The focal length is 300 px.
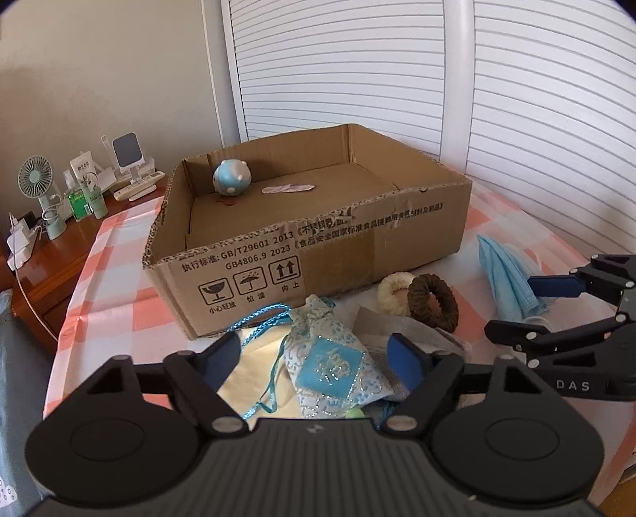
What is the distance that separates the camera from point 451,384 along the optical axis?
7.2 cm

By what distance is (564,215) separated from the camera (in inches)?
12.91

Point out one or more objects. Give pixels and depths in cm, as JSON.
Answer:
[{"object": "cardboard box", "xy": [357, 254], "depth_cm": 21.0}, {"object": "blue sachet", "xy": [332, 367], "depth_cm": 14.5}]

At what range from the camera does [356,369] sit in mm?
145

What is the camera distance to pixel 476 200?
331 mm

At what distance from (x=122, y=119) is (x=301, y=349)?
0.90 m

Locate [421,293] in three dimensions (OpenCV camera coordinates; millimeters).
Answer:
(73, 19, 194)

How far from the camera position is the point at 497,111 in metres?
0.34

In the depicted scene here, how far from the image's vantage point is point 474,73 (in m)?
0.33

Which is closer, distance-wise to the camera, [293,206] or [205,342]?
[205,342]

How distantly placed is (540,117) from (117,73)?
1.00 metres

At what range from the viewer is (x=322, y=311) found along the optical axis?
0.17m

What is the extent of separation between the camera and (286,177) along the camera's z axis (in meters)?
0.40

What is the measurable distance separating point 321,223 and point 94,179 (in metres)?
0.59

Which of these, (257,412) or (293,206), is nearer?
(257,412)

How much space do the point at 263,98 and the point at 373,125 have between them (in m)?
0.40

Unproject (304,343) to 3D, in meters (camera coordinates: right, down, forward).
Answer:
(-0.006, 0.042, 0.156)

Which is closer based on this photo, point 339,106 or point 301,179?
point 301,179
